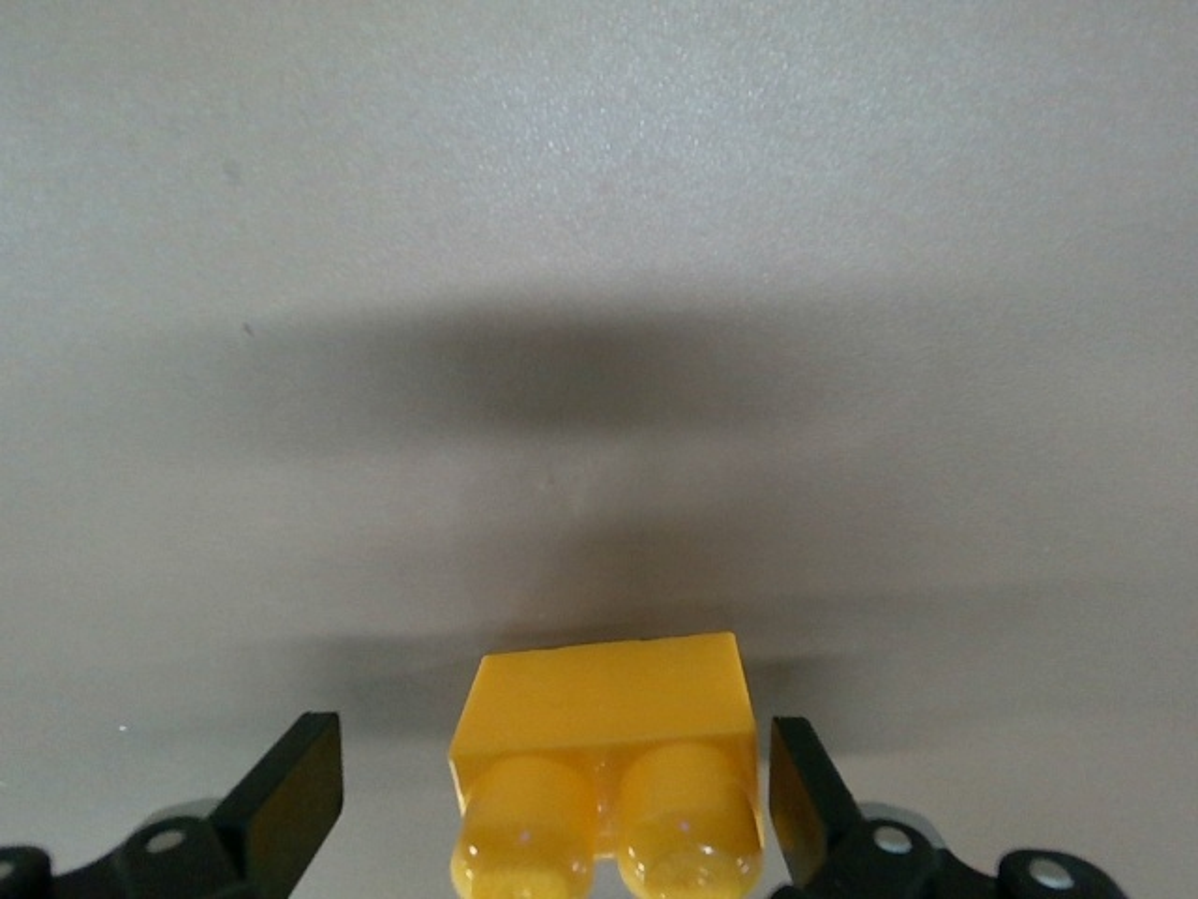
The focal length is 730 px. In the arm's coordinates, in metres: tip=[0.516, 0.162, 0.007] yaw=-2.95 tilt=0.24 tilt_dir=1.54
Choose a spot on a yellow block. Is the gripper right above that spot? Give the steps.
Yellow block: pixel (603, 722)
Going straight down, the gripper lands at: (559, 732)
Gap right in the picture ≈ 0.011 m
Gap up in the picture ≈ 0.011 m
Picture right, in the arm's axes = (cos(yaw), sin(yaw)) = (cos(-2.95), sin(-2.95)) = (-0.982, -0.190)
Picture up, in the arm's axes = (-sin(yaw), cos(yaw)) = (0.190, -0.982)
Move = gap right × picture right + gap up × picture up = 0.011 × (-0.982, -0.190) + 0.011 × (0.190, -0.982) = (-0.009, -0.013) m
Goal = tip + move = (0.516, 0.162) + (-0.009, -0.013) = (0.507, 0.149) m
Distance to move = √((-0.009)² + (-0.013)²) = 0.016 m
Lined up (within 0.02 m)? 0.016 < 0.02, so yes
